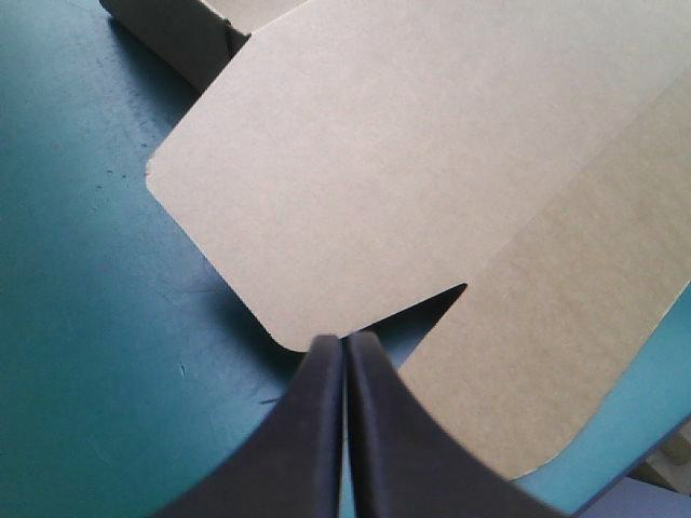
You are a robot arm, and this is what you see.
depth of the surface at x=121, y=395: 29.3 centimetres
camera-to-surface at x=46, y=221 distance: 34.5 centimetres
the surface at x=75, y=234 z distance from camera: 34.2 centimetres
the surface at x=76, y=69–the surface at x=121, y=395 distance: 26.1 centimetres
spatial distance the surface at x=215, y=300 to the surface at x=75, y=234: 10.3 centimetres
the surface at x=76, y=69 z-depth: 41.6 centimetres
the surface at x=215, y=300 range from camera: 32.4 centimetres
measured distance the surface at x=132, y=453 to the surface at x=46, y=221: 16.0 centimetres
